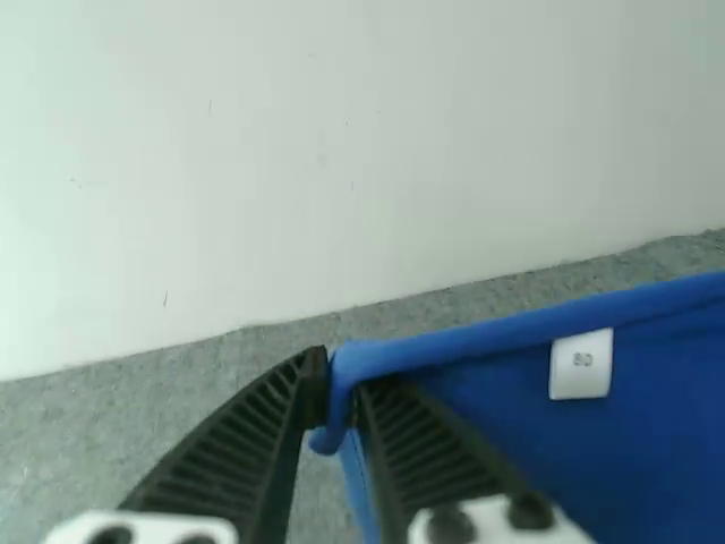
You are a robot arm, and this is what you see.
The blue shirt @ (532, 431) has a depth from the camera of 12.7 centimeters.
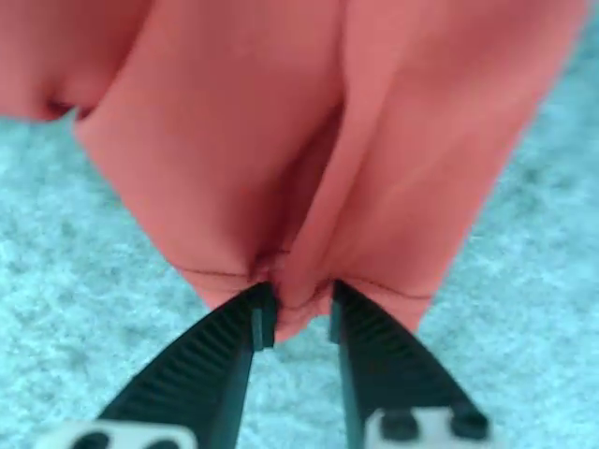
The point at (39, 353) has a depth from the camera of 14.8 centimeters.
